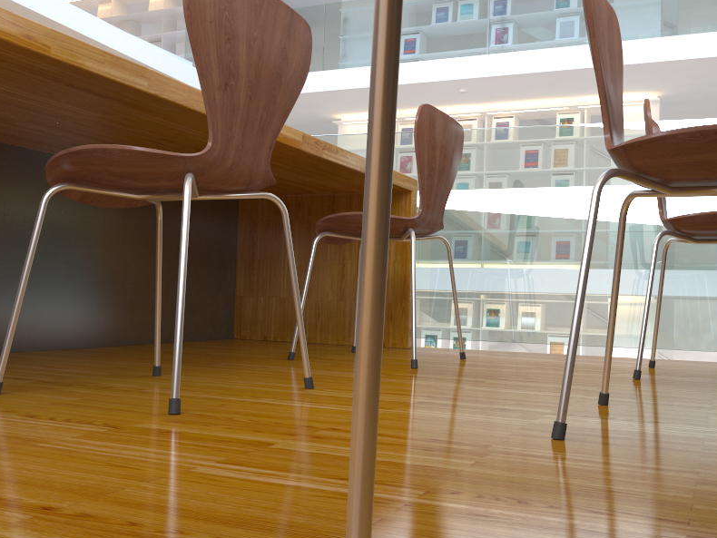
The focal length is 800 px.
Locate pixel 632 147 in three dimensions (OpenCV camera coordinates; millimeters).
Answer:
(362, -161, 1060)

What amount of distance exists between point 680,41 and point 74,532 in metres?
7.42

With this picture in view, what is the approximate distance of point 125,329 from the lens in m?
2.57

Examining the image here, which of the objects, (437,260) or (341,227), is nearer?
(341,227)

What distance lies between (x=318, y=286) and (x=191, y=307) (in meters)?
0.47

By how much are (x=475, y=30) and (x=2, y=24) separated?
282 inches

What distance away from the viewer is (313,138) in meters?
2.17

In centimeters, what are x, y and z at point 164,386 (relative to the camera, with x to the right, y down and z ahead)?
(-36, 22, 150)

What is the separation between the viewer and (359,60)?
27.7 ft

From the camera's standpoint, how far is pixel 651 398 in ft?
5.02

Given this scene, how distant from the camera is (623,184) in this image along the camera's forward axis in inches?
107

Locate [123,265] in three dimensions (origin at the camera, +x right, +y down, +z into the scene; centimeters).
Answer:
(-74, -1, 256)

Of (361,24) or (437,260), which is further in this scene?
(361,24)

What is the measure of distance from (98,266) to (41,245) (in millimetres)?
232

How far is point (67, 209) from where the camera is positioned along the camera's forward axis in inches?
92.2

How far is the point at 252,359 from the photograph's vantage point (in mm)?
2173

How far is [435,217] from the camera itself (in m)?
2.28

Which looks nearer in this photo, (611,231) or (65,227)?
(65,227)

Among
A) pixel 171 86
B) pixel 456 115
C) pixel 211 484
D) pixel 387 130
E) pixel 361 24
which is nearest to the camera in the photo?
pixel 387 130

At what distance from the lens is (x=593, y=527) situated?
0.63 metres

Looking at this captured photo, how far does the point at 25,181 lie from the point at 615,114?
162cm

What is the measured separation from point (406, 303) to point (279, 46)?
1540 millimetres

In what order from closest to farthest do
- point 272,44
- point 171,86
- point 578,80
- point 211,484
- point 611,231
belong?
point 211,484
point 272,44
point 171,86
point 611,231
point 578,80
